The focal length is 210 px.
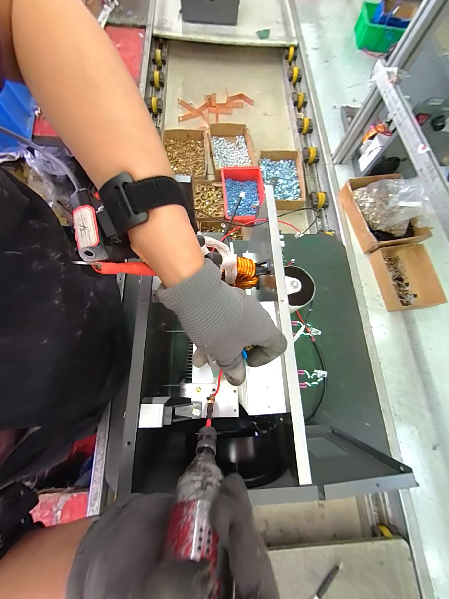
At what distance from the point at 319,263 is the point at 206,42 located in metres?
1.092

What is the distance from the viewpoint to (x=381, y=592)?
16.10 inches

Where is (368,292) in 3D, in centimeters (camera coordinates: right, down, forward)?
(39.3, -1.8, 58.5)

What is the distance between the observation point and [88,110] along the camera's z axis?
139mm

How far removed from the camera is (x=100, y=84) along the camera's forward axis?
0.446 ft

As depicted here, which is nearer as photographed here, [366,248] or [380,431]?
[380,431]

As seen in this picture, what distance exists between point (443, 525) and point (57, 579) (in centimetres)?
69.5

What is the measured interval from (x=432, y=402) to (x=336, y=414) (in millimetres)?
253

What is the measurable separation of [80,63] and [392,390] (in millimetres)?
721

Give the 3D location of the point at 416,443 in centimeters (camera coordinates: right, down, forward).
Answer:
(43.4, 32.7, 48.4)

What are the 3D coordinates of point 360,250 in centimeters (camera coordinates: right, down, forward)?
(39.6, -14.4, 62.1)

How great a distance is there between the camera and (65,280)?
0.207 meters

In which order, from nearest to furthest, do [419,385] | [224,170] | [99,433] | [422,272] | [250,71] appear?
1. [99,433]
2. [419,385]
3. [422,272]
4. [224,170]
5. [250,71]

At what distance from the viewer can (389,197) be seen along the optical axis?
0.610 meters

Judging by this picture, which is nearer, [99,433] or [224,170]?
[99,433]

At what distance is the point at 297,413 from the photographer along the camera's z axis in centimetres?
27.5

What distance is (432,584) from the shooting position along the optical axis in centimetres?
41.5

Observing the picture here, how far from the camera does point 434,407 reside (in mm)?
510

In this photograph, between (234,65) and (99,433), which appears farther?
(234,65)

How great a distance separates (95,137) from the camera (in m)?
0.143

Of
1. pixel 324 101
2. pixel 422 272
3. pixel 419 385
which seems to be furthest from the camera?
pixel 324 101

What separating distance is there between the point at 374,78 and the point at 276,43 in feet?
2.372

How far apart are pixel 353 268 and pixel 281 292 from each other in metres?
0.414
